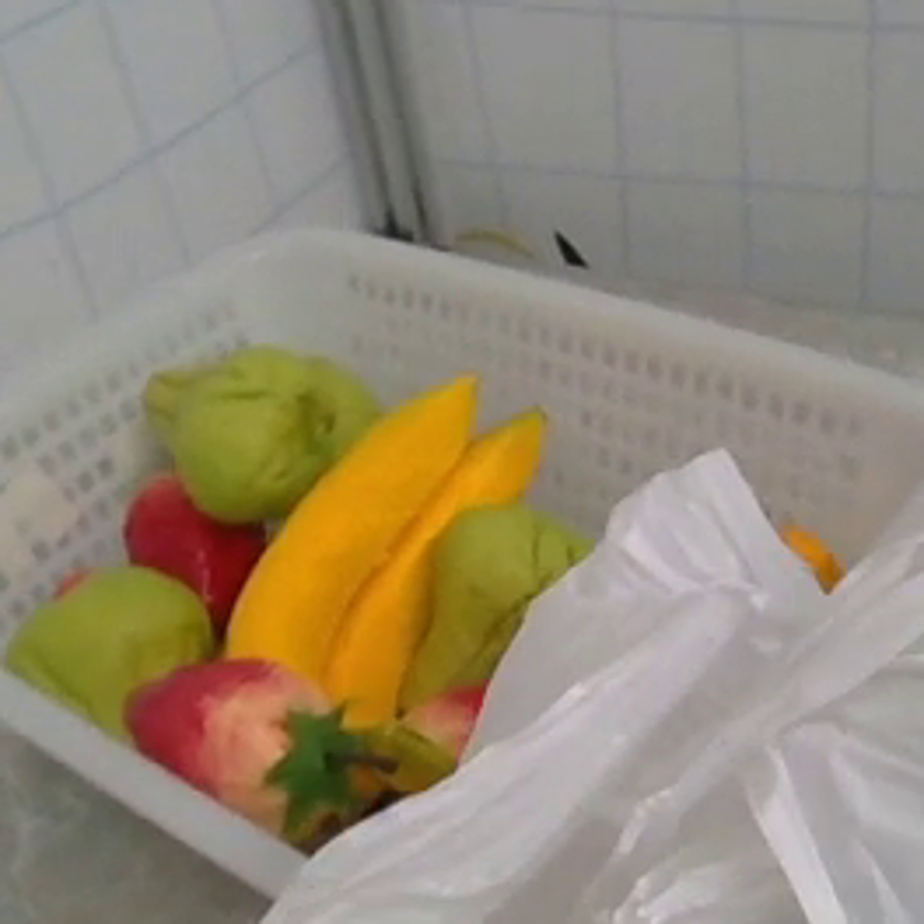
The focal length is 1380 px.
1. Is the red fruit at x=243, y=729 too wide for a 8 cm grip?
nope
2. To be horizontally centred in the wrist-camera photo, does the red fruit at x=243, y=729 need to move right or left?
right
